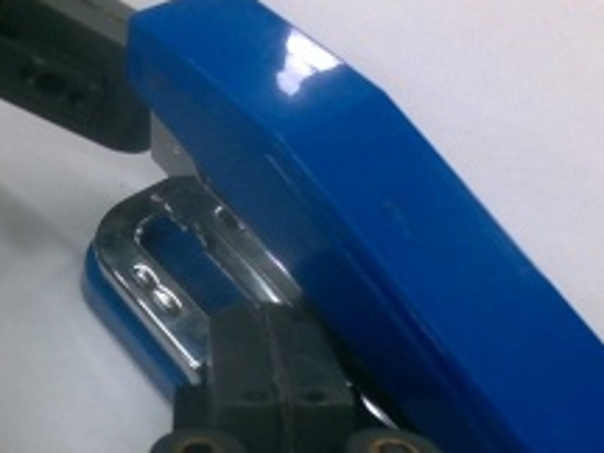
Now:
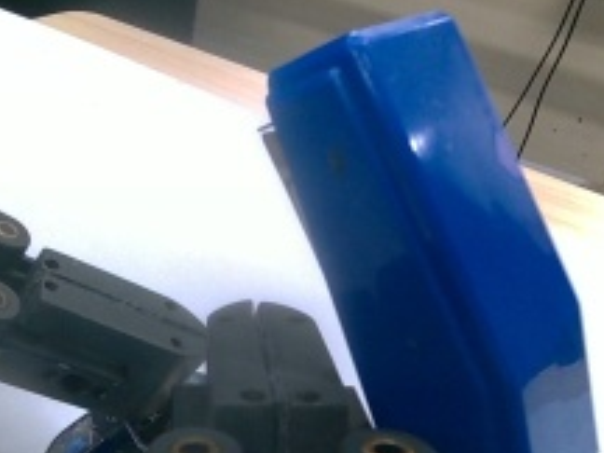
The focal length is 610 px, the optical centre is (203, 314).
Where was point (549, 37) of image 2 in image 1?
out of view
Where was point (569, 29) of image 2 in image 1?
out of view
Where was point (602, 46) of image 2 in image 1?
out of view
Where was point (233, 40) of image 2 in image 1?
out of view
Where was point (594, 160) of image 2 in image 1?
out of view
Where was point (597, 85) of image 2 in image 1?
out of view
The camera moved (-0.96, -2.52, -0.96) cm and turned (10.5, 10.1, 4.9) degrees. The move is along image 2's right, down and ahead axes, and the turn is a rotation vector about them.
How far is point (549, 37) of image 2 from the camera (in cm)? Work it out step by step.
Match in image 1: out of view, so can't triangulate
Depth ≈ 109.5 cm
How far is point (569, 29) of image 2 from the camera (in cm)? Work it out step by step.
Match in image 1: out of view, so can't triangulate
Depth ≈ 108.2 cm
